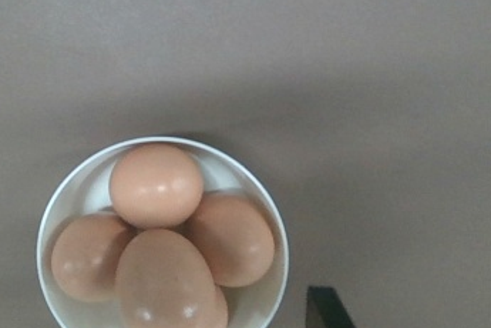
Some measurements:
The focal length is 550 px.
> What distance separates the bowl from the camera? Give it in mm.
266
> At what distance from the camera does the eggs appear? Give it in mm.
254
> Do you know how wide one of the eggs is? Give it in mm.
44
